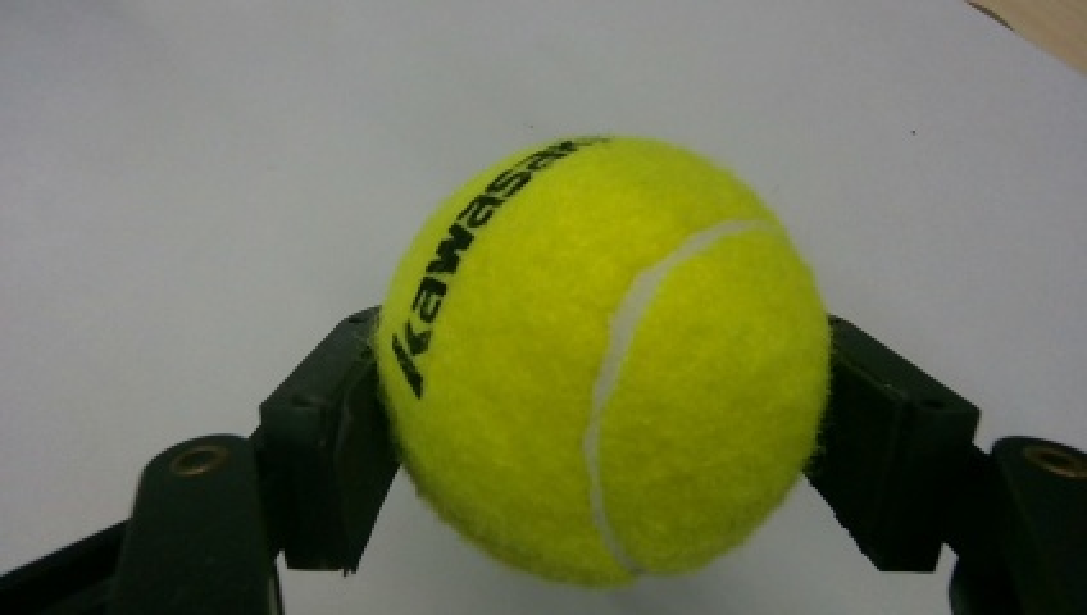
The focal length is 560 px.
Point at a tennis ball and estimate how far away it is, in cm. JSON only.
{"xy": [601, 339], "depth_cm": 6.1}
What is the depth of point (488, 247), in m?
0.068
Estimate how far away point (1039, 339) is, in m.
0.185
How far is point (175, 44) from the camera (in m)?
0.202
